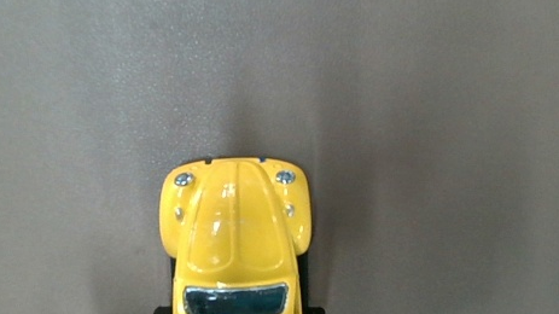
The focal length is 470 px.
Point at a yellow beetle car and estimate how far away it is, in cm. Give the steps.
Position in the image: (236, 306)
Endpoints: (173, 298), (301, 298)
Size in the image = 301 − 173 = 128 px
Physical size ≈ 3.7 cm
Distance = focal length × physical size / size in the image = 470 × 3.7 / 128 = 13.6 cm
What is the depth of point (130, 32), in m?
0.152
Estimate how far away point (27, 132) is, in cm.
15.6
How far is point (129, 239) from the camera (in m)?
0.160
